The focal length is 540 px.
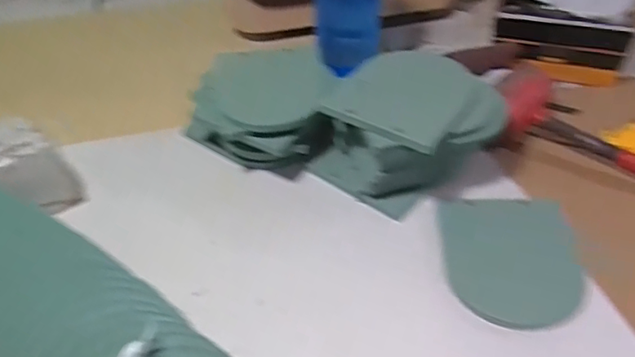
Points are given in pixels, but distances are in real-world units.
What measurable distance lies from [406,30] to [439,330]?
617 millimetres

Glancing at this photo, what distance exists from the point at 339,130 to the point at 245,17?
0.411 m

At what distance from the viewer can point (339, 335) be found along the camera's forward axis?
554 millimetres

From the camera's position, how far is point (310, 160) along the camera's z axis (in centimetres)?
74.4

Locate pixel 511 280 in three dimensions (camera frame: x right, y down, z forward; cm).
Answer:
(21.1, 11.1, 59.2)

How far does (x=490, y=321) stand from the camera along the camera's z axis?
22.39 inches

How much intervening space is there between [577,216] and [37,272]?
2.501 ft

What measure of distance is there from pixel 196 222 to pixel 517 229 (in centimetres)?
52.0

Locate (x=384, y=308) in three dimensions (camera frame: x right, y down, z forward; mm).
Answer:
(72, 138, 578)

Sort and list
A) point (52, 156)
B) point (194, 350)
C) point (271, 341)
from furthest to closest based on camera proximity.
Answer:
point (52, 156)
point (271, 341)
point (194, 350)

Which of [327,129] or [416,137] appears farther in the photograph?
[327,129]

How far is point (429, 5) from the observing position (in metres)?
1.046

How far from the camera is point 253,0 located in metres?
1.006

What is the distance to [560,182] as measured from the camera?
0.745m

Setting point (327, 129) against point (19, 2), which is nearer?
point (327, 129)

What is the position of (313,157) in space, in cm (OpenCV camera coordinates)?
(-0.6, -2.8, 74.4)

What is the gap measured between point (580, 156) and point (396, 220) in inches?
11.23

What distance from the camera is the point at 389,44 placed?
0.995 metres

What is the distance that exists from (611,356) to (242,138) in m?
0.463

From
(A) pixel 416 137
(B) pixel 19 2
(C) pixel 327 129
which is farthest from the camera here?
(B) pixel 19 2

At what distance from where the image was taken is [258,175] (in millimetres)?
735

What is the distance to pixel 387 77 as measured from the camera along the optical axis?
668 mm

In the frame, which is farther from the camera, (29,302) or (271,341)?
(29,302)
